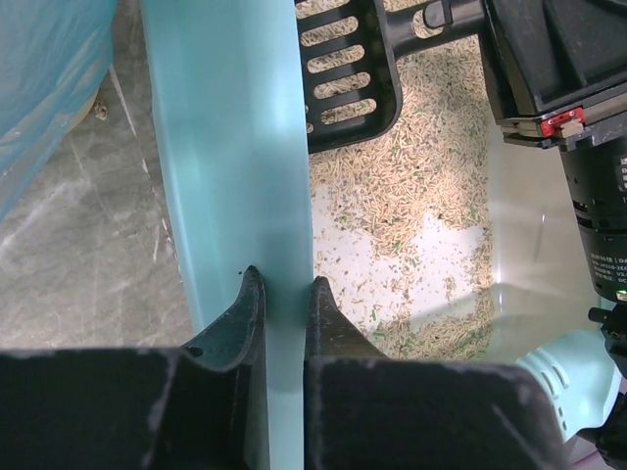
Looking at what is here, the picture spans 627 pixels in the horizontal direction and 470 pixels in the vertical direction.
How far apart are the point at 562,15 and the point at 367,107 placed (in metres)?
0.102

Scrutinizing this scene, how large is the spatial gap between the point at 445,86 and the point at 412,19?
0.157 meters

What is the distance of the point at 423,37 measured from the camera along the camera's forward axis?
197 millimetres

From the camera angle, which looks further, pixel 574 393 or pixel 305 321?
pixel 574 393

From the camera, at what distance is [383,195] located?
12.67 inches

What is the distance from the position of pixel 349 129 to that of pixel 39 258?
0.653 feet

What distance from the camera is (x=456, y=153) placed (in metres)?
0.352

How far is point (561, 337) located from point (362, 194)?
0.224 metres

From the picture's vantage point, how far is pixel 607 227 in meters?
0.211

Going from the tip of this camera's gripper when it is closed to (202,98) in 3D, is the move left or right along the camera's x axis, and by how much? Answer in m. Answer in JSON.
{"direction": "left", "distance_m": 0.039}

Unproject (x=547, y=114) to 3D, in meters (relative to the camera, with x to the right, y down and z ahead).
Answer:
(0.115, -0.060, 0.185)

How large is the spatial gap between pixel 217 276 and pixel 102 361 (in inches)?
5.67

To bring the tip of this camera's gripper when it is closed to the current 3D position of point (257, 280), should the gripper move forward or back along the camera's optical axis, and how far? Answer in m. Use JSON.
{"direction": "back", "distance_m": 0.019}

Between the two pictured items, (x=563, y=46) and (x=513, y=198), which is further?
(x=513, y=198)

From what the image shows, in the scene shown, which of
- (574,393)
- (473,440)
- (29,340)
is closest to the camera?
(473,440)

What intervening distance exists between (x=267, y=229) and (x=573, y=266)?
330mm

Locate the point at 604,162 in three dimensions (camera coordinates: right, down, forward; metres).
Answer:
(0.151, -0.039, 0.196)

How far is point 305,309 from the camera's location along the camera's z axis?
0.345ft

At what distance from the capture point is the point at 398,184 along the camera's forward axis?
1.073 feet

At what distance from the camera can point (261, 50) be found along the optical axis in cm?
11.5

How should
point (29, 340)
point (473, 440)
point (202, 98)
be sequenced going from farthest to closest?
point (29, 340) > point (202, 98) > point (473, 440)

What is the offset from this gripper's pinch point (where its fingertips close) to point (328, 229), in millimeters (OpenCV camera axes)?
(19, -24, 155)

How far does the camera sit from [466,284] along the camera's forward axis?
376 mm

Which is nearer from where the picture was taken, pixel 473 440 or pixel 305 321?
pixel 473 440

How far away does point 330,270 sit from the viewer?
0.309 meters

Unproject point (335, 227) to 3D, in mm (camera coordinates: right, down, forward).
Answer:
(19, -8, 307)

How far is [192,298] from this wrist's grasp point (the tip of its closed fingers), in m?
0.057
